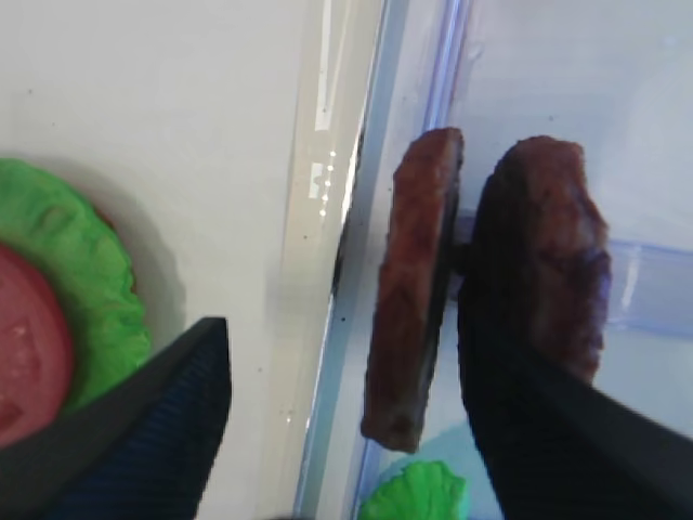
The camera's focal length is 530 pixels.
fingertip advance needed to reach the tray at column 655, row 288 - 8.0 centimeters
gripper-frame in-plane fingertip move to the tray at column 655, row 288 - right: 11.9 centimeters; down: 2.4 centimeters
